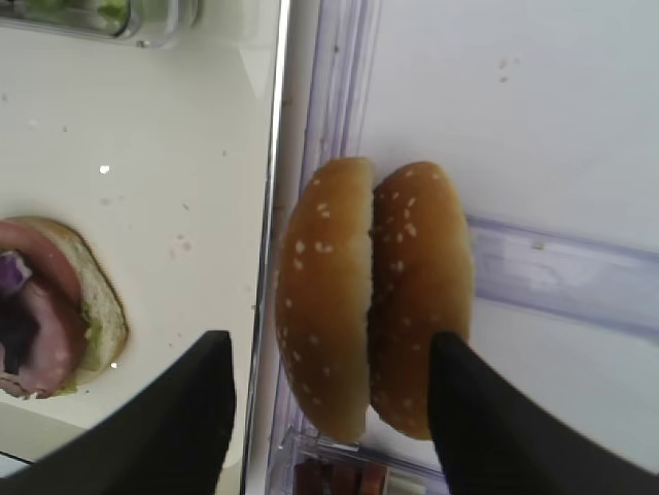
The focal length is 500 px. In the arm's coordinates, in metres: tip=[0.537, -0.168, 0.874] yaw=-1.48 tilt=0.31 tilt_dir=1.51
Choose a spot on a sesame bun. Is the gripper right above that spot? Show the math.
Sesame bun: pixel (323, 286)
Spot straight below the gripper: (336, 360)
Gap right in the image ≈ -0.005 m
Gap up in the image ≈ 0.018 m
Image right, in the arm's axes = (cos(yaw), sin(yaw)) = (cos(-1.48), sin(-1.48)) = (0.091, -0.996)
Image up, in the arm's axes = (-sin(yaw), cos(yaw)) = (0.996, 0.091)
Move = gap right × image right + gap up × image up = -0.005 × (0.091, -0.996) + 0.018 × (0.996, 0.091) = (0.017, 0.007) m
Target = tip + move = (0.537, -0.168) + (0.017, 0.007) = (0.554, -0.161) m
Distance to move = √(0.017² + 0.007²) = 0.018 m
Lined up (within 0.02 m)? 0.018 < 0.02, so yes
